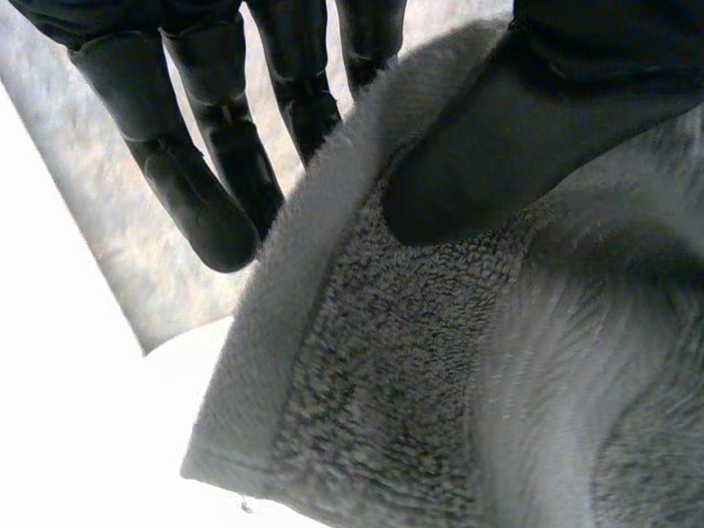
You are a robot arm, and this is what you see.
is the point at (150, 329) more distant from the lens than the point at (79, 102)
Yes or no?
yes
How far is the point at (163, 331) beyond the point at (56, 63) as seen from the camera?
9.7 centimeters
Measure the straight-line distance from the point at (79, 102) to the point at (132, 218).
14.7 centimeters
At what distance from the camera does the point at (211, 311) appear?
60.4 centimeters
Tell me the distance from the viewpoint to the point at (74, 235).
53.9 centimeters
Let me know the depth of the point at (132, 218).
56.2 centimeters
